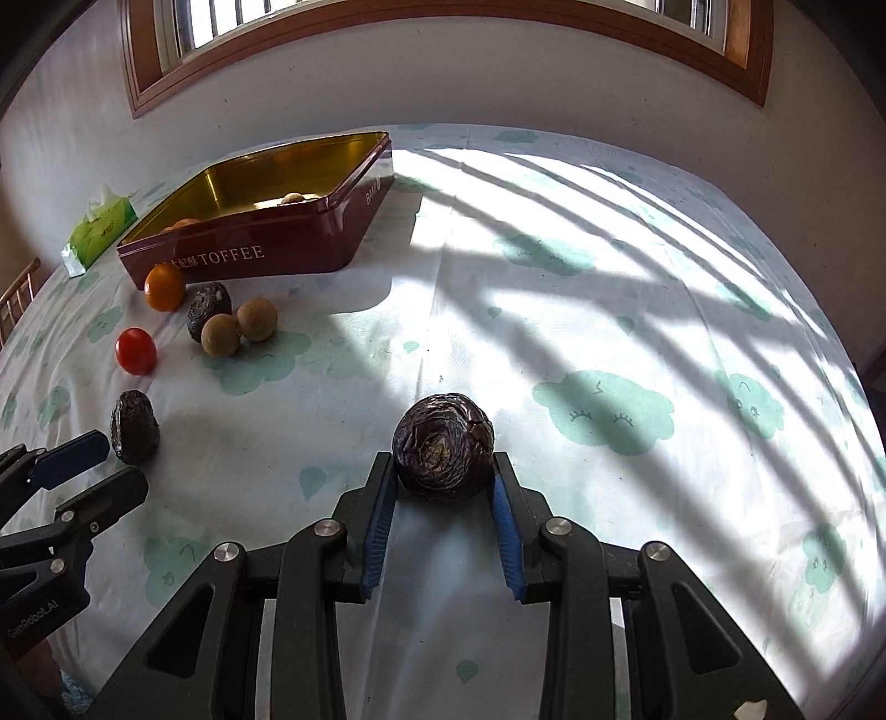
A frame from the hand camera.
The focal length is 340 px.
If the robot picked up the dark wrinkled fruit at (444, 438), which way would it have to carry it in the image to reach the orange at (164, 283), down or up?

up

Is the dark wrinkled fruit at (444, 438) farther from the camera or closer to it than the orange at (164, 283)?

closer

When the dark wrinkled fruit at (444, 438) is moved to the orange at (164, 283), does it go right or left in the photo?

left

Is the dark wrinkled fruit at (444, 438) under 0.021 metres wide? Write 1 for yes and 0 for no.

0

